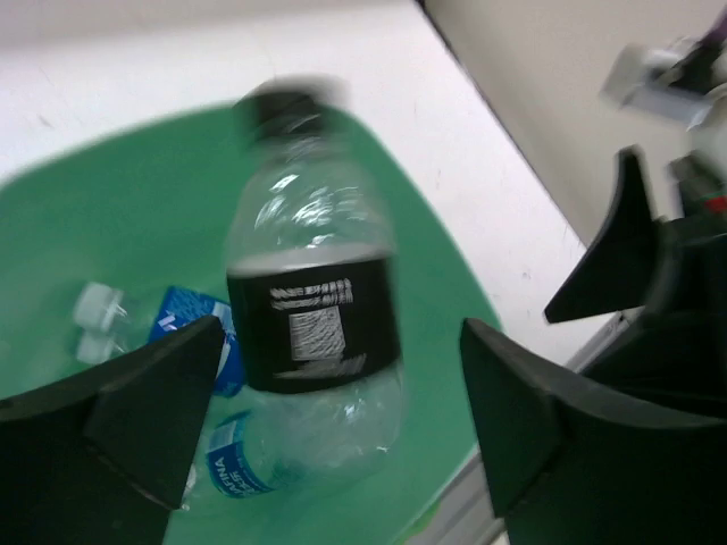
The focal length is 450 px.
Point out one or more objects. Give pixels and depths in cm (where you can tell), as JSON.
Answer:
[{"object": "black-labelled bottle", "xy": [312, 290], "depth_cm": 14.4}, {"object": "white-capped bottle", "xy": [169, 326]}]

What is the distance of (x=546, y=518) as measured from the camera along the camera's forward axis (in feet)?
0.268

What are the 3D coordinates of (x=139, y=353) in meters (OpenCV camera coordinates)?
(-0.053, 0.019, 0.108)

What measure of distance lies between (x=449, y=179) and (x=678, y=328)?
0.473 meters

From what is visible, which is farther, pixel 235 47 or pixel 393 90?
pixel 393 90

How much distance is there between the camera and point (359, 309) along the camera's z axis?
150 mm

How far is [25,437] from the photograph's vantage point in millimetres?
64

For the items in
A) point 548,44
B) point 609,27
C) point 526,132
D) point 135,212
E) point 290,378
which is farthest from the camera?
point 526,132

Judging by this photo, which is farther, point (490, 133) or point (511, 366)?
point (490, 133)

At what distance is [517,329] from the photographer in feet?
1.915

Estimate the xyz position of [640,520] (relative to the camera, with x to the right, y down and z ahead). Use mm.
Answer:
(38, 33, 59)

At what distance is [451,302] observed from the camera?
0.865 feet

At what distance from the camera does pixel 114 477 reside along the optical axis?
3.42 inches

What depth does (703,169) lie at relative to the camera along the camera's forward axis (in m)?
0.199

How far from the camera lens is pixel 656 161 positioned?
631 millimetres

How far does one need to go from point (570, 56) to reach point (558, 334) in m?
0.418

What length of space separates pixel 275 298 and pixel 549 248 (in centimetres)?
60.9

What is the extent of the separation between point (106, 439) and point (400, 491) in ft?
0.552
